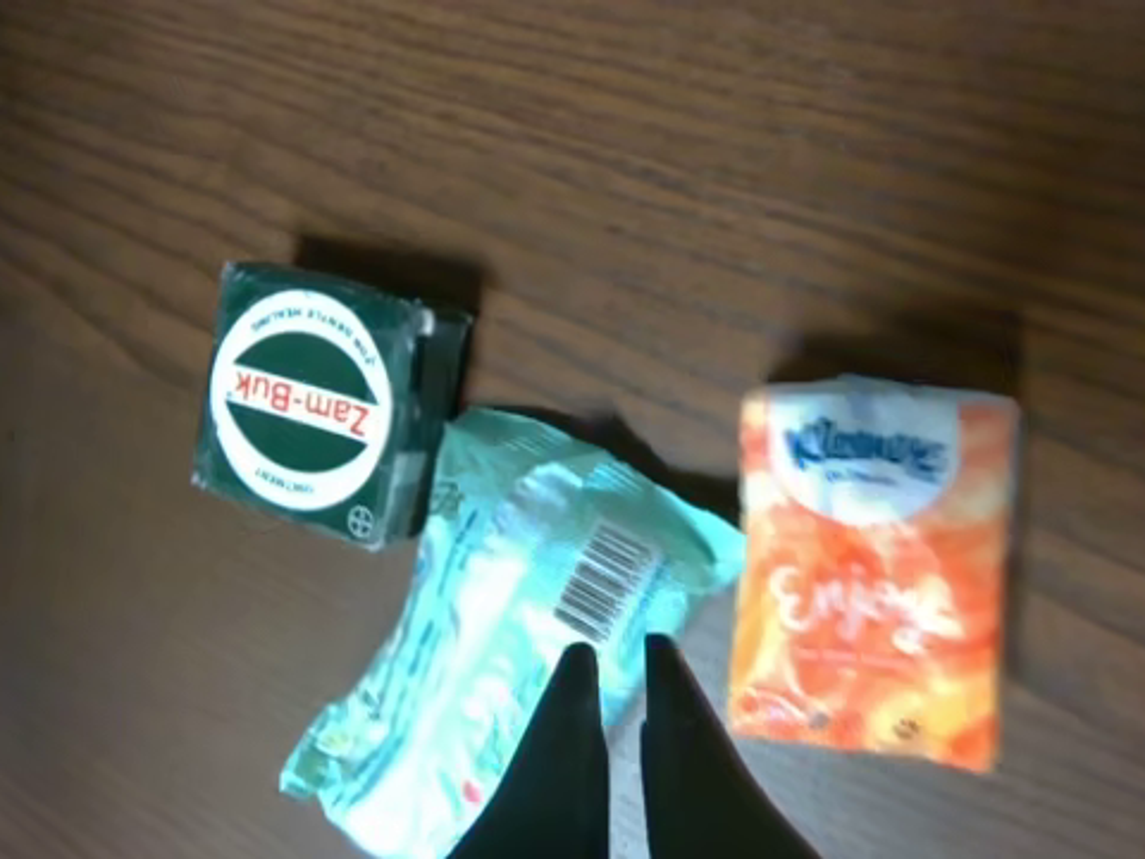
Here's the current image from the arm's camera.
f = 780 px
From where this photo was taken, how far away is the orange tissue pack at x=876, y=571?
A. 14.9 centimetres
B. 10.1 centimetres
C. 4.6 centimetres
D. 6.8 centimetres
A.
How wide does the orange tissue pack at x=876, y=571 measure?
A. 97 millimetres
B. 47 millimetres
B.
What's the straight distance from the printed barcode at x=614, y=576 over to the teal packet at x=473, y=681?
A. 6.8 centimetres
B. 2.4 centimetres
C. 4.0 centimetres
C.
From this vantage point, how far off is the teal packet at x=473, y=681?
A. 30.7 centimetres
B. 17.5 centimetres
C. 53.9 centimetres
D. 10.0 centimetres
B.
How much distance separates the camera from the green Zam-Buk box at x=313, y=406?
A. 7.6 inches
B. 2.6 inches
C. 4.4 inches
A.
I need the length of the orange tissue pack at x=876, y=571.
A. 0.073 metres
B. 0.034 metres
A.
